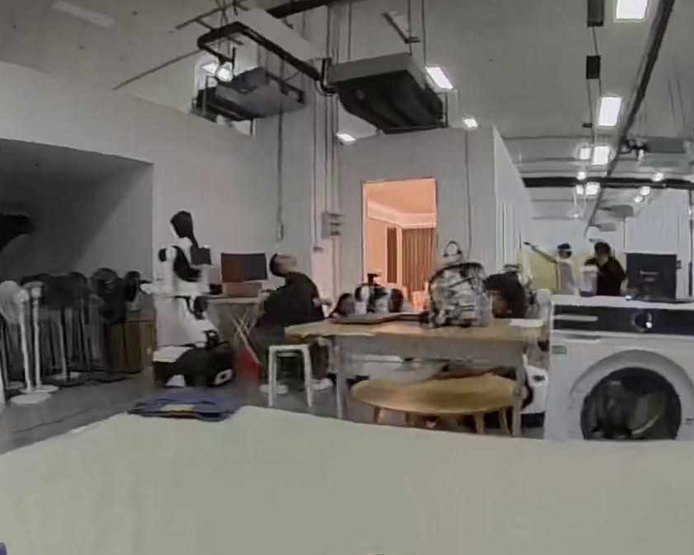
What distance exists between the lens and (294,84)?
6.46 m

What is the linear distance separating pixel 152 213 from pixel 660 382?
16.834 feet

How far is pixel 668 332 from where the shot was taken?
1.24 meters

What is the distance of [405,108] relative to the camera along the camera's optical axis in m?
6.03

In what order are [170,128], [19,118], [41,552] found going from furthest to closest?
[170,128] > [19,118] > [41,552]

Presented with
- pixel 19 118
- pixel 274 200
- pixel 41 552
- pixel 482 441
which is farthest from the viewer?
pixel 274 200

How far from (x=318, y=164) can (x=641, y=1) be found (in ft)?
15.16

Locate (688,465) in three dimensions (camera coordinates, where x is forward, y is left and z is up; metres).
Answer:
(0.705, -0.669, -0.344)

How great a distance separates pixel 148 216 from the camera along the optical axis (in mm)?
5119

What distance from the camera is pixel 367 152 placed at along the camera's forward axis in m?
7.00

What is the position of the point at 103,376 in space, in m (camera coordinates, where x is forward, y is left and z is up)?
(4.687, 2.701, -0.997)

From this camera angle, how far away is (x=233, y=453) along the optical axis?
0.90 m

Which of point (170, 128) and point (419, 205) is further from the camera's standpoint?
point (419, 205)

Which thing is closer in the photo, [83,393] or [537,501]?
[537,501]

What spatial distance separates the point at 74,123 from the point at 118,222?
56.87 inches

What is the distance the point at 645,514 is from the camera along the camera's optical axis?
55.3cm

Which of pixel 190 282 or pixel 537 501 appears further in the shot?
pixel 190 282

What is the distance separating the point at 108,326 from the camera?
4746mm

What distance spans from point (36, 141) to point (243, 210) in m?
3.07

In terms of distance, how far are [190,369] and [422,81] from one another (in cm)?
435.0

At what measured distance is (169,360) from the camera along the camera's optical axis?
152.77 inches

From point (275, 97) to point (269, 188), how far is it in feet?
4.48

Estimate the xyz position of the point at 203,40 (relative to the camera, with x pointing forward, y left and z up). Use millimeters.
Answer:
(4839, 1627, 2721)
